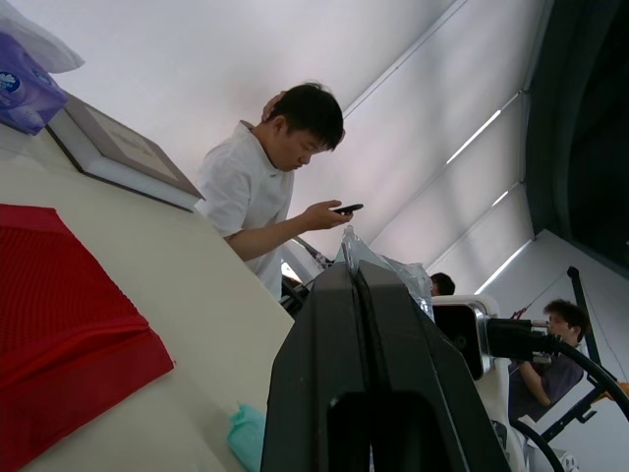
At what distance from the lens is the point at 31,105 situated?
1.459ft

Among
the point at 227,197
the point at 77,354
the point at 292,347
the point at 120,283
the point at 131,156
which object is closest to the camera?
the point at 292,347

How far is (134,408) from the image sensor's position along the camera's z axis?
10.12 inches

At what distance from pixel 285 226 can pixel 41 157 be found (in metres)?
0.568

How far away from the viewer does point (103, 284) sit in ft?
1.056

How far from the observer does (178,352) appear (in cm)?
35.0

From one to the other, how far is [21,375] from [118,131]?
1.962 ft

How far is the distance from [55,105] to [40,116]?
2.2cm

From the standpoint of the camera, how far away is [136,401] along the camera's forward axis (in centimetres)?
26.4

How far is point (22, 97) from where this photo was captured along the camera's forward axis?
1.418ft

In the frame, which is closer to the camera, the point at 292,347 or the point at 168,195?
the point at 292,347

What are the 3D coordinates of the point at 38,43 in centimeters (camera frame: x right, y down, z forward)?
(-32.3, -22.5, 44.0)

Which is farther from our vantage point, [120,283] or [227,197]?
[227,197]

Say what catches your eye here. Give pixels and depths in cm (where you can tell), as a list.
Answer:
- phone (345, 208)
- person (257, 192): 101.0 cm

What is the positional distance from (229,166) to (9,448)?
2.721ft

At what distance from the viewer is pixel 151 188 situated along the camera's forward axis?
0.630 meters

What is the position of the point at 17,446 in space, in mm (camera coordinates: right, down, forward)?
(-138, 96, 175)

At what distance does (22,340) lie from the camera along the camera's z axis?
21.4 centimetres
